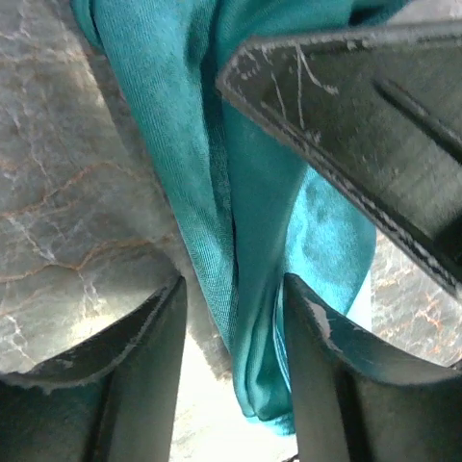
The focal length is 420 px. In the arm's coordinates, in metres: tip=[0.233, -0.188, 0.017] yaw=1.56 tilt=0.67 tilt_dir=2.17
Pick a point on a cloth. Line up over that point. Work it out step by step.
Cloth: at (235, 178)
Going straight down, the gripper lands at: (230, 282)
Gap right in the picture ≈ 0.002 m
Gap up in the picture ≈ 0.041 m
Picture right, in the arm's axes = (cos(yaw), sin(yaw)) = (cos(1.56), sin(1.56)) = (0.011, 1.000)
Picture up, in the arm's axes = (-sin(yaw), cos(yaw)) = (-1.000, 0.011)
Move = gap right · picture right + gap up · picture up = 0.002 · (0.011, 1.000) + 0.041 · (-1.000, 0.011) = (-0.041, 0.002) m
New position = tip + move = (0.233, -0.188) + (-0.041, 0.002) = (0.192, -0.186) m
Distance to move = √((-0.041)² + 0.002²) = 0.041 m
Lined up before the move (within 0.02 m)? 0.041 ≥ 0.02, so no
